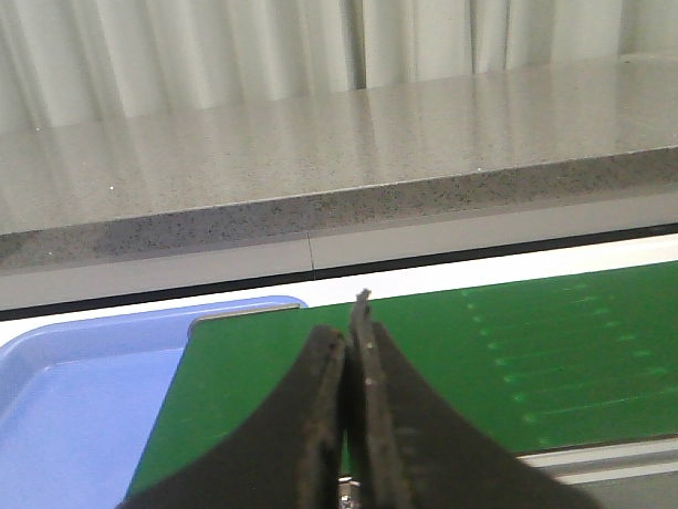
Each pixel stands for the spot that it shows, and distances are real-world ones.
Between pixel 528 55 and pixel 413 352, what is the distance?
2.738ft

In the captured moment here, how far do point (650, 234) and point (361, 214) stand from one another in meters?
0.30

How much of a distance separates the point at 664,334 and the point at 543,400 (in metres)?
0.09

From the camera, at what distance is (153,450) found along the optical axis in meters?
0.29

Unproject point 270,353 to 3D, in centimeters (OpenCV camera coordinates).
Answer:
(-4.3, 6.2, 34.6)

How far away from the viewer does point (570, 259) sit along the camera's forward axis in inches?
21.29

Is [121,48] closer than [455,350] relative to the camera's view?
No

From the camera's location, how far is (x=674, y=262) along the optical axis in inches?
14.70

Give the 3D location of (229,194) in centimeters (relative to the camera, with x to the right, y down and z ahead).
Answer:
(-11.1, -6.1, 55.1)

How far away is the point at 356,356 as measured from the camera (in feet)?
0.33

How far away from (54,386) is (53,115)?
0.71m

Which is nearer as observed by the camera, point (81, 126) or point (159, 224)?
point (159, 224)

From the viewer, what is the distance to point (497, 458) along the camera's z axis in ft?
0.22

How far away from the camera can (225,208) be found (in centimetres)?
52.7

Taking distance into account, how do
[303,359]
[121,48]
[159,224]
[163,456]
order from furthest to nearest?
[121,48]
[159,224]
[163,456]
[303,359]

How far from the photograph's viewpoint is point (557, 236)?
56.8 cm

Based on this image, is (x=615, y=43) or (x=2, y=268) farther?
(x=615, y=43)

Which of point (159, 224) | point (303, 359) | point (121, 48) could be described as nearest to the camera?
point (303, 359)

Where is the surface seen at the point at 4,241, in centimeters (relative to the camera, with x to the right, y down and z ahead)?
(-32.2, -1.3, 53.2)

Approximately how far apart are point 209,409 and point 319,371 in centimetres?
23.6

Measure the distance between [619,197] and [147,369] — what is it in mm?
479

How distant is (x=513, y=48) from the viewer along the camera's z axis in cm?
97.0

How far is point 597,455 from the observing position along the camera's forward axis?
244mm
